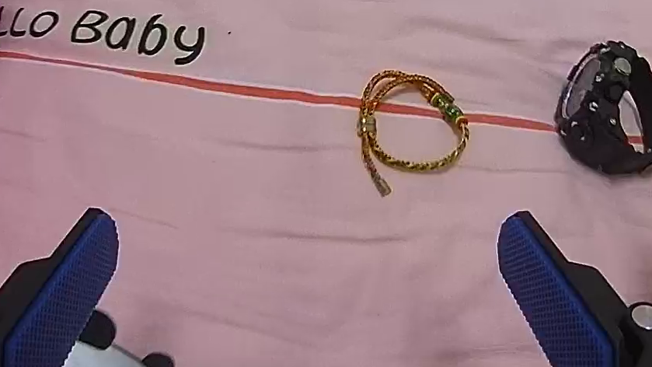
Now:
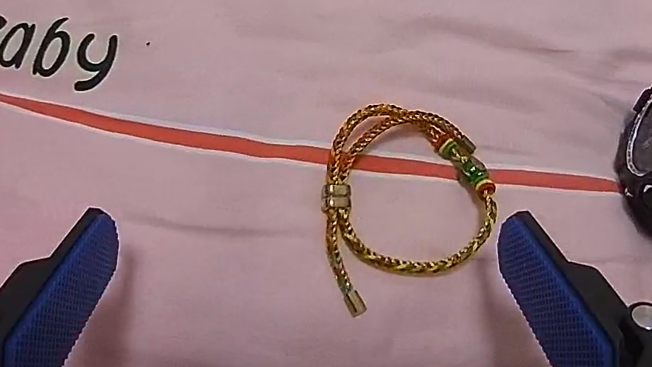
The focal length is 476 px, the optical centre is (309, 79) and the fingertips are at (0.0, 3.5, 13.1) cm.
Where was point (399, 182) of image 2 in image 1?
[405, 118]
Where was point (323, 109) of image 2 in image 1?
[352, 73]
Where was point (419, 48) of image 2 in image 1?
[414, 37]
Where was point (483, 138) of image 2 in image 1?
[460, 94]
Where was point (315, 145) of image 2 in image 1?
[350, 96]
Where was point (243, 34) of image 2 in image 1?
[296, 27]
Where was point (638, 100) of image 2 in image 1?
[570, 72]
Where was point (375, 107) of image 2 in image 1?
[388, 72]
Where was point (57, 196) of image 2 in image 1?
[174, 134]
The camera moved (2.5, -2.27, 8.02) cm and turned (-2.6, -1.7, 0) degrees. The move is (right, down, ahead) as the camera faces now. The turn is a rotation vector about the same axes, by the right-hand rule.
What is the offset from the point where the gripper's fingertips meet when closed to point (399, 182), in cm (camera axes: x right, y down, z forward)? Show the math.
Match in image 1: (405, 118)
Lens distortion: small
Without the rotation = (405, 118) rotated by (2.6, 1.7, 0) degrees = (420, 97)
Shift in y = 97 − 182 = -85 px
Pixels from centre = 97 − 79 = 18 px
Depth = (focal length × move down − pixels from centre × move ahead) / shift = (476 × (-2.27) − 18 × 8.02) / (-85) = (-1080.52 − 144.36) / (-85) = -1224.88 / (-85) = 14.4 cm
Right of the camera = (x − centre x) × depth / focal length = (399 − 309) × 14.4 / 476 = 2.7 cm
Down from the camera = (y − centre y) × depth / focal length = (182 − 79) × 14.4 / 476 = 3.1 cm
Offset = (right, down, depth) − fingertips = (2.7, 3.1, 14.4) − (0.0, 3.5, 13.1) = (2.7, -0.4, 1.3) cm
Between the fingers? maybe
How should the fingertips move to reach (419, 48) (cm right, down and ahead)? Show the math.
Match in image 1: (414, 37)
Lens distortion: small
Without the rotation = (414, 37) rotated by (2.6, 1.7, 0) degrees = (429, 15)
Shift in y = 15 − 48 = -33 px
Pixels from centre = 15 − 79 = -64 px
Depth = (focal length × move down − pixels from centre × move ahead) / shift = (476 × (-2.27) − (-64) × 8.02) / (-33) = (-1080.52 − (-513.28)) / (-33) = -567.24 / (-33) = 17.2 cm
Right of the camera = (x − centre x) × depth / focal length = (419 − 309) × 17.2 / 476 = 4.0 cm
Down from the camera = (y − centre y) × depth / focal length = (48 − 79) × 17.2 / 476 = -1.1 cm
Offset = (right, down, depth) − fingertips = (4.0, -1.1, 17.2) − (0.0, 3.5, 13.1) = (4.0, -4.6, 4.1) cm
Between the fingers? no
